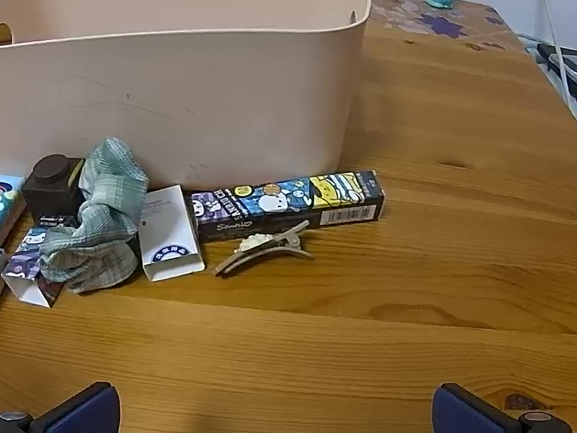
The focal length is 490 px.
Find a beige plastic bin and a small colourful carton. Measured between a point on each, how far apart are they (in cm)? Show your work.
Beige plastic bin: at (218, 60), depth ≈ 22.3 cm
Small colourful carton: at (342, 197), depth ≈ 27.9 cm
Difference in the image plane ≈ 8.9 cm
Depth difference = 27.9 - 22.3 = 5.6 cm
Straight-line distance = √(difference in the image plane² + depth difference²) = √(8.9² + 5.6²) = 10.5 cm
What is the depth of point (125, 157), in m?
0.24
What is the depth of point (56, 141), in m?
0.27
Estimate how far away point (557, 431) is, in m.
0.08
